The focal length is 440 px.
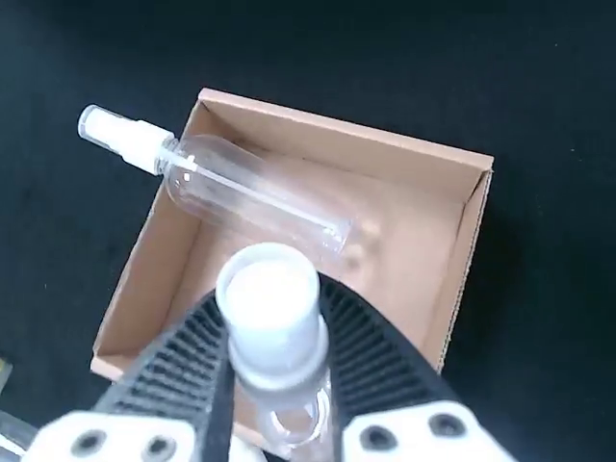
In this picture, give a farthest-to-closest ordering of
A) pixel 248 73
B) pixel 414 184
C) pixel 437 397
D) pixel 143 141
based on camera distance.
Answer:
1. pixel 248 73
2. pixel 414 184
3. pixel 143 141
4. pixel 437 397

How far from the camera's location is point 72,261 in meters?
0.28

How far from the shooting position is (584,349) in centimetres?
21.3

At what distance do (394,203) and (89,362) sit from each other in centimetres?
20.4

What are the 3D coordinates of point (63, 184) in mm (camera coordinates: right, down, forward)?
(-164, -29, 301)

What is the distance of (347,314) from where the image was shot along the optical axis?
0.11m

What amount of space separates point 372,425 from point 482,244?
0.18 metres

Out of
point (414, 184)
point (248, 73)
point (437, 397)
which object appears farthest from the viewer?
point (248, 73)

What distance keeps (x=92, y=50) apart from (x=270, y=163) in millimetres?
171

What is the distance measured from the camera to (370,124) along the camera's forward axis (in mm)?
265

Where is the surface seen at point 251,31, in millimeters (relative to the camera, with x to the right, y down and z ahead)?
(-35, -133, 300)

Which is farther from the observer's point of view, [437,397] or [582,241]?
[582,241]

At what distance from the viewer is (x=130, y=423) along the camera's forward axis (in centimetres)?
7.7

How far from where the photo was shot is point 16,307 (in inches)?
11.18

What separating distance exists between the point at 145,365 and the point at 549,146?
0.773ft

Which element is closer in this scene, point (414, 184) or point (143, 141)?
point (143, 141)

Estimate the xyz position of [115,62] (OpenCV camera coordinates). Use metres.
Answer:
(-0.135, -0.119, 0.318)

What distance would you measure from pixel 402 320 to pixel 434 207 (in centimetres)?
6.5

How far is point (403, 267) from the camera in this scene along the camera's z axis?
24.2 centimetres

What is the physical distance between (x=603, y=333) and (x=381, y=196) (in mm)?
129

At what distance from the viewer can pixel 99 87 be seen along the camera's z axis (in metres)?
0.32

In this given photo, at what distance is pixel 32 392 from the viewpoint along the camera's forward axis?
0.874 ft

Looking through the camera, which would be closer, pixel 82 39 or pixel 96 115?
pixel 96 115
